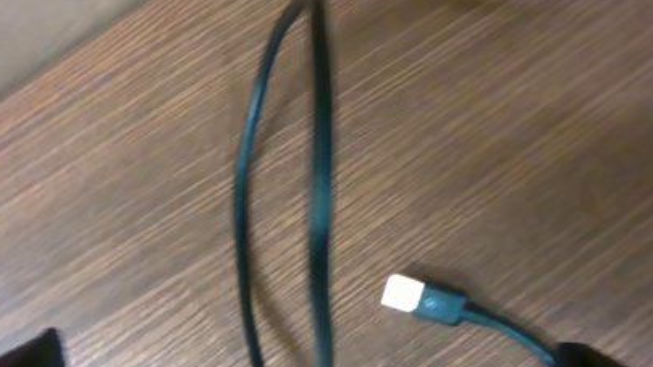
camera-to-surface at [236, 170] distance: 24.2cm
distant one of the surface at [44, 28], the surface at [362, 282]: the surface at [44, 28]
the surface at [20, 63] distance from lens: 26.4cm
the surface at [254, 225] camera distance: 23.4cm
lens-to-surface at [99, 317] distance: 22.8cm
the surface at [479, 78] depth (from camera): 24.5cm
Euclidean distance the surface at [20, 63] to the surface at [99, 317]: 13.9cm
